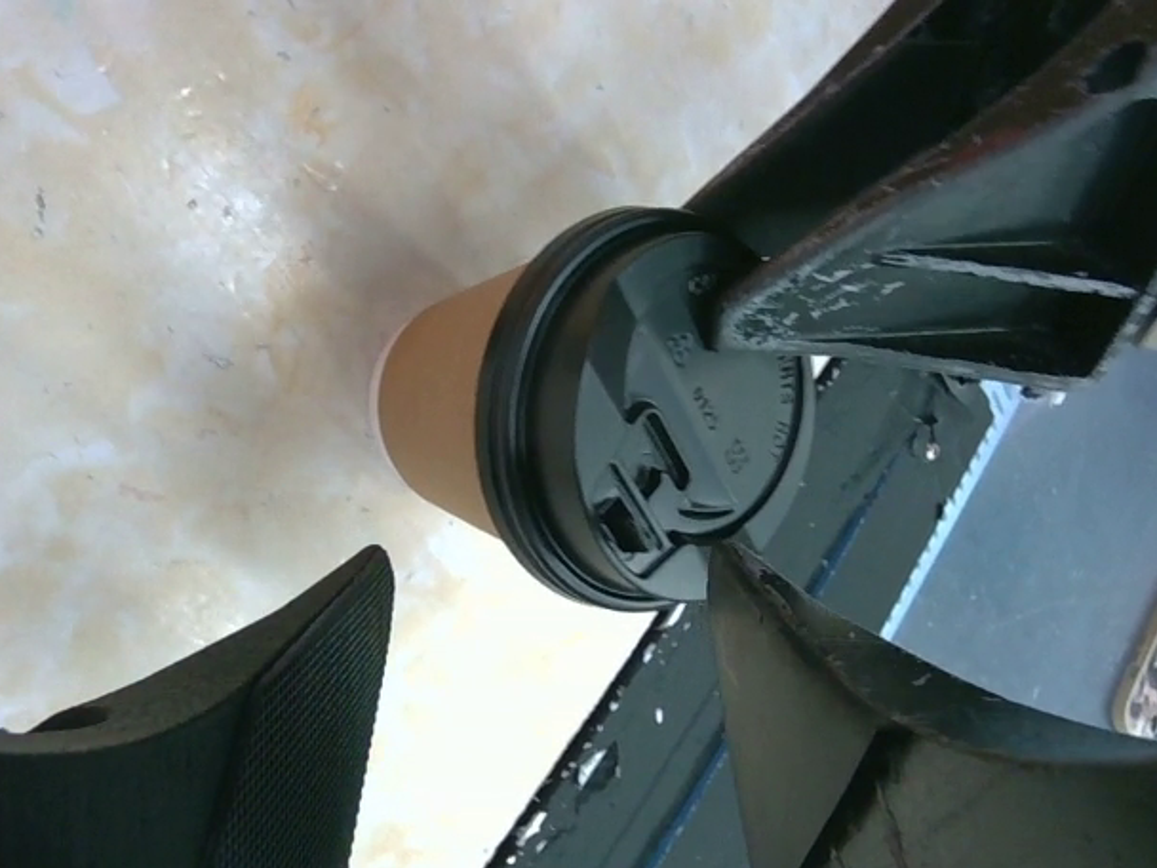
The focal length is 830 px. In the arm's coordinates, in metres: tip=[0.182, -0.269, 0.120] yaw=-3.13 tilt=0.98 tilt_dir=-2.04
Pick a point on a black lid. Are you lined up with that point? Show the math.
Black lid: at (646, 433)
Where the gripper would land, going straight down: (502, 552)
Error right in the picture ≈ 0.025 m
Error up in the picture ≈ 0.024 m
Picture right, in the arm's axes = (cos(yaw), sin(yaw)) = (cos(-3.13), sin(-3.13)) = (-1.000, -0.012)
Picture up, in the arm's axes = (-sin(yaw), cos(yaw)) = (0.012, -1.000)
Move = error right · picture right + error up · picture up = 0.025 · (-1.000, -0.012) + 0.024 · (0.012, -1.000) = (-0.025, -0.024) m
Goal = tip + move = (0.182, -0.269) + (-0.025, -0.024) = (0.157, -0.293) m
Length of the move = √((-0.025)² + (-0.024)²) = 0.035 m
Lined up (within 0.02 m)? 0.035 ≥ 0.02, so no
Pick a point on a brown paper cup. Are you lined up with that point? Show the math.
Brown paper cup: at (427, 375)
Where the gripper would land, going straight down: (502, 552)
Error right in the picture ≈ 0.003 m
Error up in the picture ≈ 0.037 m
Picture right, in the arm's axes = (cos(yaw), sin(yaw)) = (cos(-3.13), sin(-3.13)) = (-1.000, -0.012)
Picture up, in the arm's axes = (-sin(yaw), cos(yaw)) = (0.012, -1.000)
Move = error right · picture right + error up · picture up = 0.003 · (-1.000, -0.012) + 0.037 · (0.012, -1.000) = (-0.003, -0.037) m
Goal = tip + move = (0.182, -0.269) + (-0.003, -0.037) = (0.179, -0.306) m
Length of the move = √((-0.003)² + (-0.037)²) = 0.037 m
Lined up (within 0.02 m)? 0.037 ≥ 0.02, so no
